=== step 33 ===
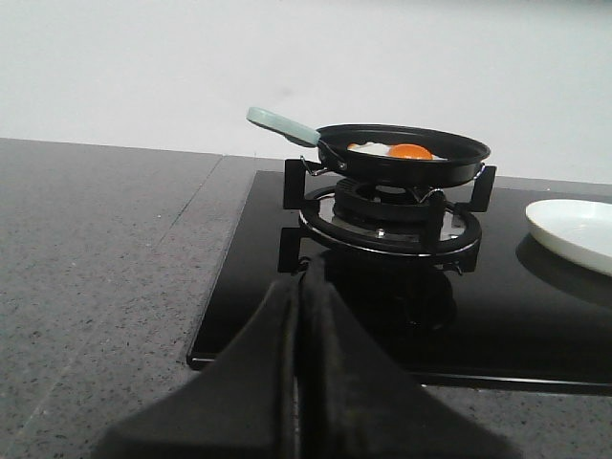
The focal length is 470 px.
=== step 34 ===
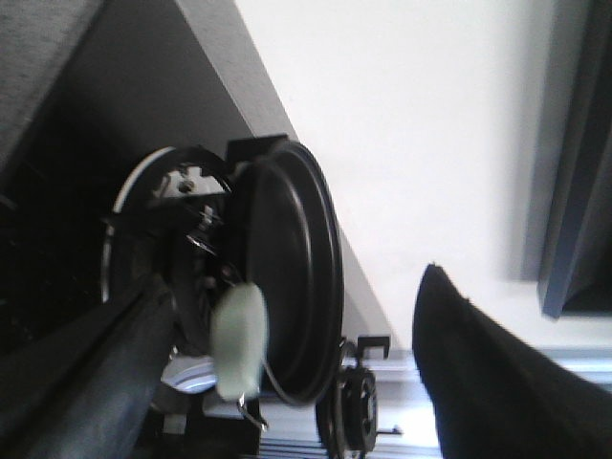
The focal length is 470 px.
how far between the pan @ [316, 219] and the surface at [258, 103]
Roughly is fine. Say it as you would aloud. Seventeen centimetres
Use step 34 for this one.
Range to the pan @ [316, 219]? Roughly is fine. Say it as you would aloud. Thirty-six centimetres
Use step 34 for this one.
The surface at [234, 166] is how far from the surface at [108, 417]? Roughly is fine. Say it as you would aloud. Twenty-eight centimetres
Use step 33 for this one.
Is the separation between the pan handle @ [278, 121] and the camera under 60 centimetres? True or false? True
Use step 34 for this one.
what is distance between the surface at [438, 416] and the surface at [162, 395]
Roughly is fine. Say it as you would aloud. Twenty-two centimetres
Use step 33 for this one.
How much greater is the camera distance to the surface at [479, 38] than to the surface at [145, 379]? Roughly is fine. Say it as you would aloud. Forty-three centimetres
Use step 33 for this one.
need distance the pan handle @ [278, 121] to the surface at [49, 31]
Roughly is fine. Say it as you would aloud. Forty-nine centimetres
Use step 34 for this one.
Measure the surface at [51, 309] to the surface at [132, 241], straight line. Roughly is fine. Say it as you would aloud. Five centimetres
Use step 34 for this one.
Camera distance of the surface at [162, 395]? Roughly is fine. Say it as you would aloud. Twenty-eight centimetres
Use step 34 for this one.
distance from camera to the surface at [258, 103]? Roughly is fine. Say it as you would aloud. Forty-eight centimetres
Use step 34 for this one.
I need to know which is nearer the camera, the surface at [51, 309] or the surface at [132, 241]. The surface at [51, 309]
